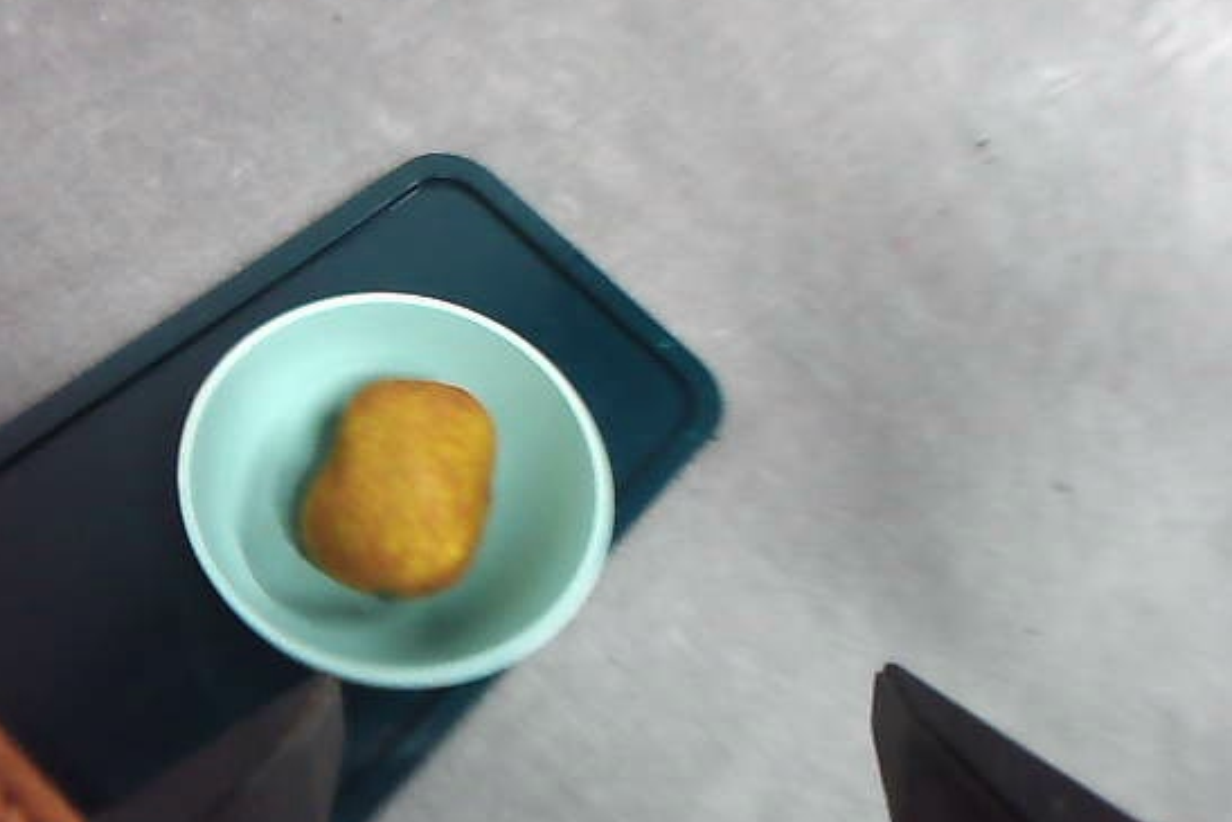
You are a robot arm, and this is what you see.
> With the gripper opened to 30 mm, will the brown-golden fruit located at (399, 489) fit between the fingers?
nope
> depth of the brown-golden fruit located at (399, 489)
12.0 in
